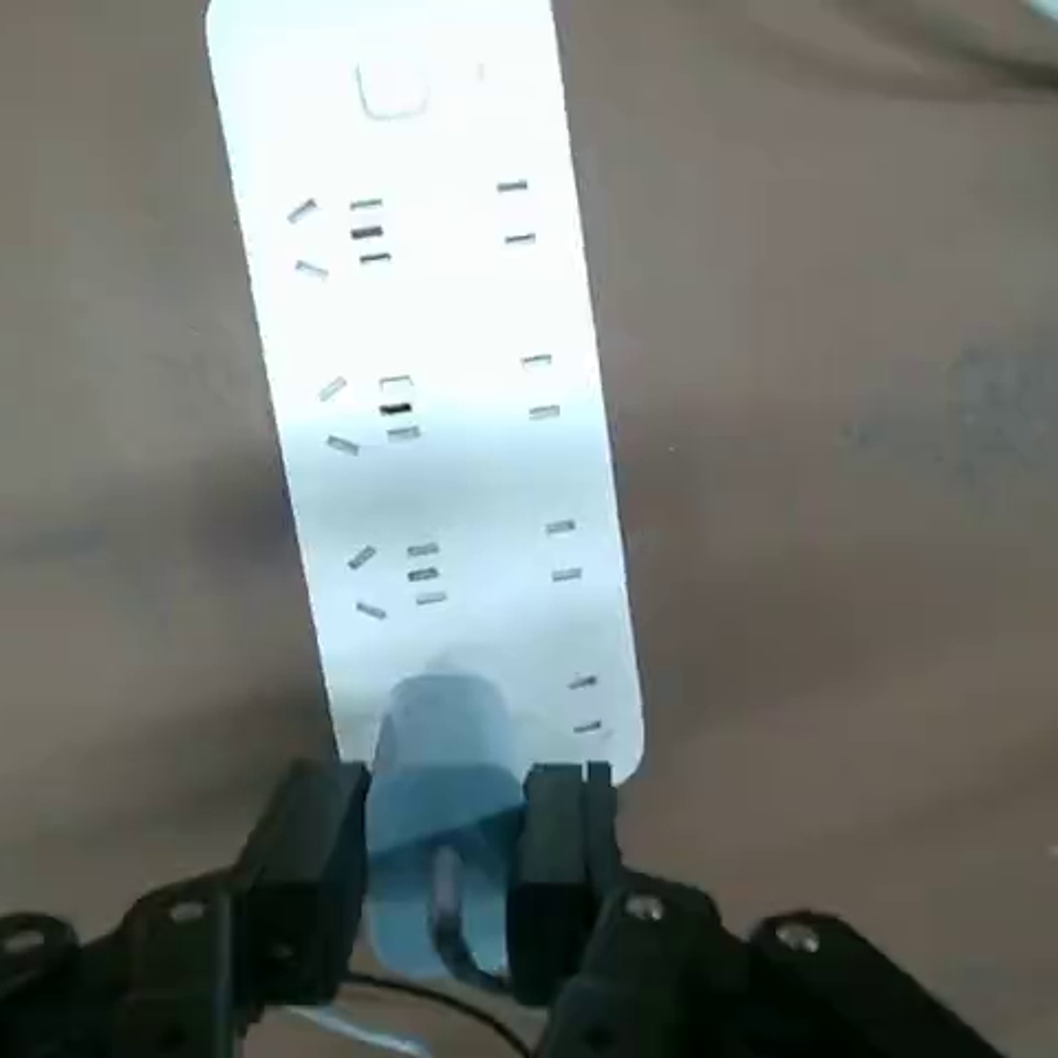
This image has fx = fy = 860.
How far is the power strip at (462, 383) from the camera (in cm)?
21.1
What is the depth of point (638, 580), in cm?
24.4
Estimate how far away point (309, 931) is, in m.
0.11
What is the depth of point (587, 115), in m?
0.22
